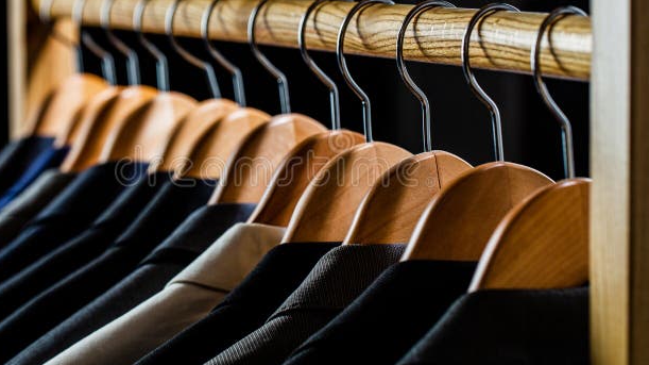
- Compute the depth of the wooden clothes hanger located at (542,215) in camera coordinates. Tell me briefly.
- Roughly 0.882 m.
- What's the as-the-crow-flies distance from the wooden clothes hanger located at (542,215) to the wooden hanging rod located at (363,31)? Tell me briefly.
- approx 0.244 m
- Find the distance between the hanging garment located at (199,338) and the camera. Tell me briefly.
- I'd say 0.970 m.
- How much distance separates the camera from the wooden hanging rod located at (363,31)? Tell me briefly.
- It's roughly 1.067 m from the lens.
